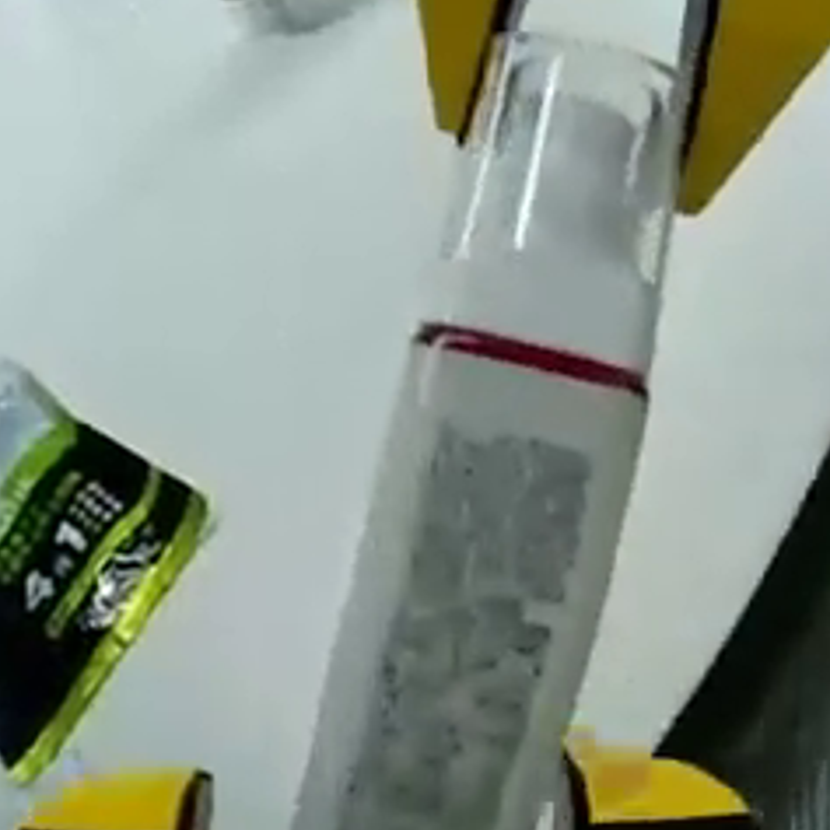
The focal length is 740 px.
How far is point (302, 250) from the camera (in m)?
0.284
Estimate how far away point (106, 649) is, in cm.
21.8
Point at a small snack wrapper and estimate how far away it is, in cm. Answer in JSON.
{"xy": [33, 548], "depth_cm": 24.7}
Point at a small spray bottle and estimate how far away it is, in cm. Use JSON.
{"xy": [499, 502], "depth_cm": 7.3}
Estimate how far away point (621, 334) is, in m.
0.075
